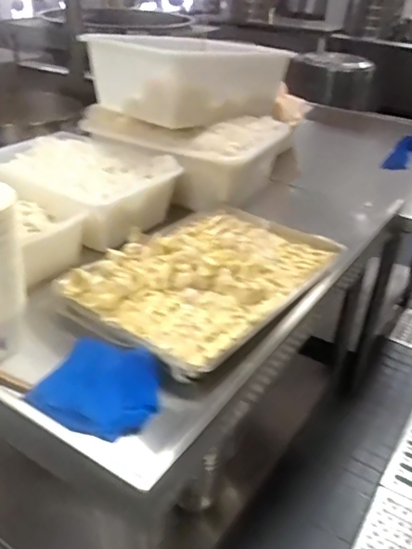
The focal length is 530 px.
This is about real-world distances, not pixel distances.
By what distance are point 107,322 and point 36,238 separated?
288 mm

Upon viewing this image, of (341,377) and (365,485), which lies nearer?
(365,485)

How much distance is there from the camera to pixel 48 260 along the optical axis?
117.9cm

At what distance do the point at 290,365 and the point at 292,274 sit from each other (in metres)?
0.794

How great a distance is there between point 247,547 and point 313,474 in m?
0.337

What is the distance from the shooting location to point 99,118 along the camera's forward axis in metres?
1.469

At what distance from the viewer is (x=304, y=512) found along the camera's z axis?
61.75 inches

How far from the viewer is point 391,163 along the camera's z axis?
2.081 m

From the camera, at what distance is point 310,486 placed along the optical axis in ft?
5.372

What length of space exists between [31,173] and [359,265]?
3.445ft

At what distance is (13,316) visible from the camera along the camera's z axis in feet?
3.084

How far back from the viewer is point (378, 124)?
2.075 m

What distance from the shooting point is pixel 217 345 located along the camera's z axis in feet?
3.091

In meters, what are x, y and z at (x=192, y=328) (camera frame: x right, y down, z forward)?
(-0.025, 0.099, 0.972)

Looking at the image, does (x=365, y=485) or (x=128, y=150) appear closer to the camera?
(x=128, y=150)

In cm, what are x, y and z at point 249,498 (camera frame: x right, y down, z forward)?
(12.5, 65.0, 153.3)

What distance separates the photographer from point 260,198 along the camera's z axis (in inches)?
69.20

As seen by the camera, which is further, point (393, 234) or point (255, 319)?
point (393, 234)

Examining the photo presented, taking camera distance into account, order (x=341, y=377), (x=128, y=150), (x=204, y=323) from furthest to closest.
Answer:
1. (x=341, y=377)
2. (x=128, y=150)
3. (x=204, y=323)

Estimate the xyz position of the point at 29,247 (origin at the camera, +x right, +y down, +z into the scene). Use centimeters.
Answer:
(-38.0, -5.9, 113.3)

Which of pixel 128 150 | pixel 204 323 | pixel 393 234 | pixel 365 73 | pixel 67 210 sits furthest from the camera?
pixel 365 73

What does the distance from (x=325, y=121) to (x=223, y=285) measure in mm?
1464

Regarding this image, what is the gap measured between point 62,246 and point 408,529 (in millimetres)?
1268
